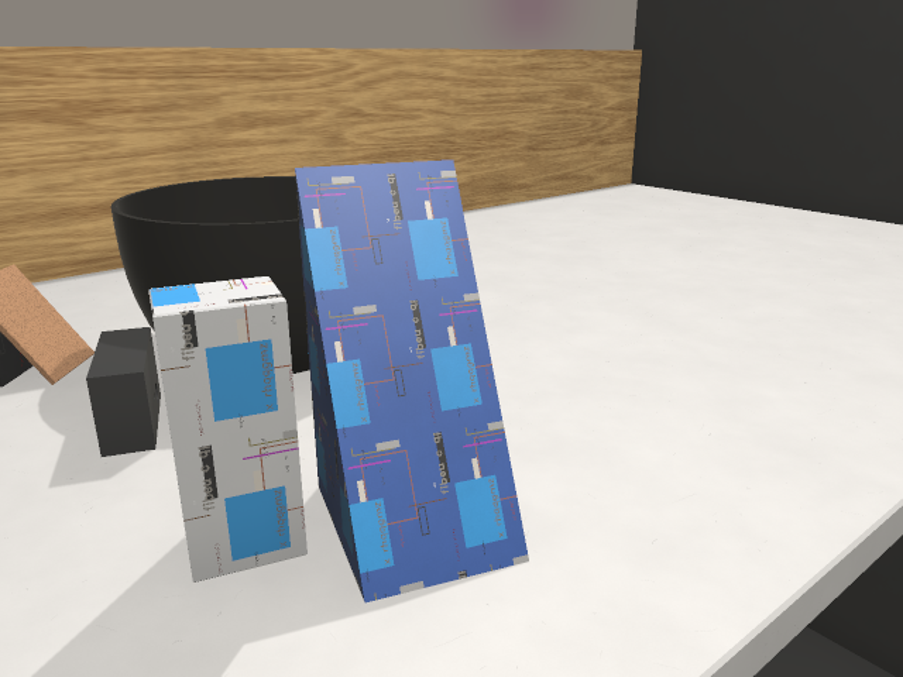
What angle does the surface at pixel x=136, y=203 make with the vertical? 1 deg
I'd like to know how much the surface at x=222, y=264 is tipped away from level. 87 deg
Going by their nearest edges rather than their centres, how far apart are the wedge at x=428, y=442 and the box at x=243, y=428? 18 mm
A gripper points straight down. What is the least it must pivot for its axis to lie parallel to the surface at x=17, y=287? 35 deg
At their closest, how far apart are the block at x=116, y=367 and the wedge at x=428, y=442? 120 mm
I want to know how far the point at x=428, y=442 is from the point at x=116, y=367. 223 mm
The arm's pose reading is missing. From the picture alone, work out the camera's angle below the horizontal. 21 deg
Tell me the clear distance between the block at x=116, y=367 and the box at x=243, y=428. 104 mm
